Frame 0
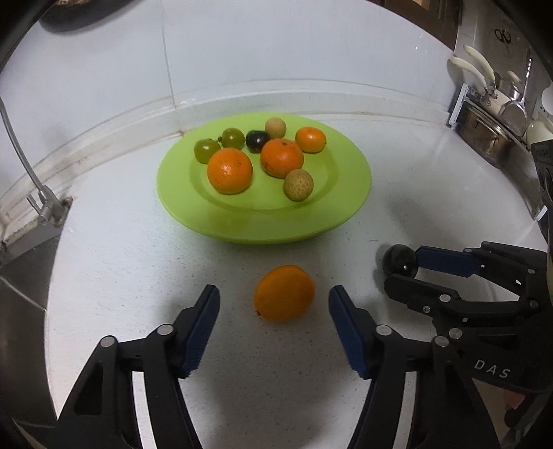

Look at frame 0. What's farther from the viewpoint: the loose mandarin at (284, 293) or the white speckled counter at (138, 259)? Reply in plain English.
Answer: My answer is the white speckled counter.
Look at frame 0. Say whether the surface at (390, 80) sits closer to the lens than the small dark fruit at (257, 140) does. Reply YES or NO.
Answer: NO.
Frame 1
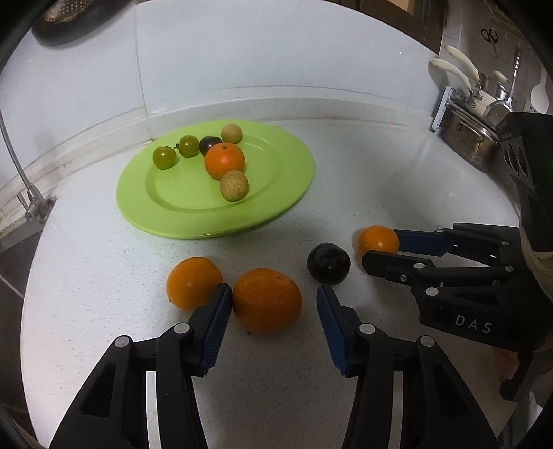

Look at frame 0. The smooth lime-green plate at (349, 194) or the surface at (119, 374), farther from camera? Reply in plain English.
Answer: The smooth lime-green plate at (349, 194), by depth.
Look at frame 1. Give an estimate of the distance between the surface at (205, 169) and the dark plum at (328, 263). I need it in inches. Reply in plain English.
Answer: roughly 6.5 in
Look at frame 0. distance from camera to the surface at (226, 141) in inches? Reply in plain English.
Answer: Close to 8.4 in.
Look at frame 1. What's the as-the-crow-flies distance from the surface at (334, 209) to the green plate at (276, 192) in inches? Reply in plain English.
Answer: I'd say 2.3 in.
